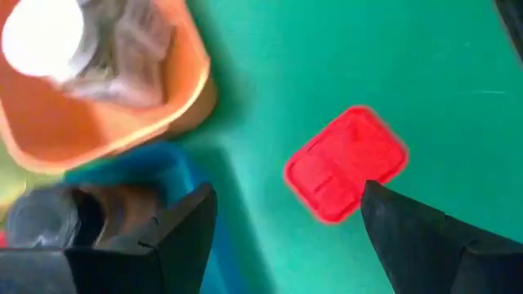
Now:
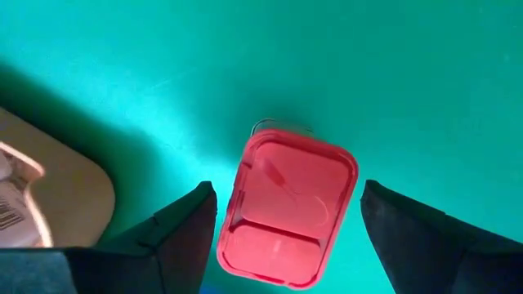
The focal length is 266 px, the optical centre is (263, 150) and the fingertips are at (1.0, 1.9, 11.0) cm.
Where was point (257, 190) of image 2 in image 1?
[335, 138]
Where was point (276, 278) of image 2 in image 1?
[314, 200]
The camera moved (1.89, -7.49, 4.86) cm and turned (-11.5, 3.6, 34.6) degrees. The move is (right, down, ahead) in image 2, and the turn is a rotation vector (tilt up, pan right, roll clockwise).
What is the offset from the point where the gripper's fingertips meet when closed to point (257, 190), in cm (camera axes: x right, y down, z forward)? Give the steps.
Same point in image 1: (335, 138)
Lens distortion: small
Without the rotation = (335, 138) rotated by (11.5, -3.6, -34.6) degrees = (285, 51)
Shift in y = 51 - 190 = -139 px
Pixels from centre = 51 - 150 = -99 px
Depth = (focal length · move down - pixels from centre · move ahead) / shift = (266 · (-7.49) - (-99) · 4.86) / (-139) = (-1992.34 - (-481.14)) / (-139) = -1511.2 / (-139) = 10.9 cm
Right of the camera = (x - centre x) · depth / focal length = (257 - 263) · 10.9 / 266 = -0.2 cm
Down from the camera = (y - centre y) · depth / focal length = (190 - 150) · 10.9 / 266 = 1.6 cm
From the fingertips = (right, down, depth) - fingertips = (-0.2, 1.6, 10.9) - (1.0, 1.9, 11.0) = (-1.2, -0.3, -0.1) cm
Between the fingers? yes
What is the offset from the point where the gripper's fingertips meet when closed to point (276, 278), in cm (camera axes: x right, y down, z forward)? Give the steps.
Same point in image 1: (314, 200)
Lens distortion: small
Without the rotation = (314, 200) rotated by (11.5, -3.6, -34.6) degrees = (301, 117)
Shift in y = 117 - 278 = -161 px
Pixels from centre = 117 - 150 = -33 px
Depth = (focal length · move down - pixels from centre · move ahead) / shift = (266 · (-7.49) - (-33) · 4.86) / (-161) = (-1992.34 - (-160.38)) / (-161) = -1831.96 / (-161) = 11.4 cm
Right of the camera = (x - centre x) · depth / focal length = (276 - 263) · 11.4 / 266 = 0.6 cm
Down from the camera = (y - centre y) · depth / focal length = (278 - 150) · 11.4 / 266 = 5.5 cm
From the fingertips = (right, down, depth) - fingertips = (0.6, 5.5, 11.4) - (1.0, 1.9, 11.0) = (-0.4, 3.6, 0.4) cm
Between the fingers? no
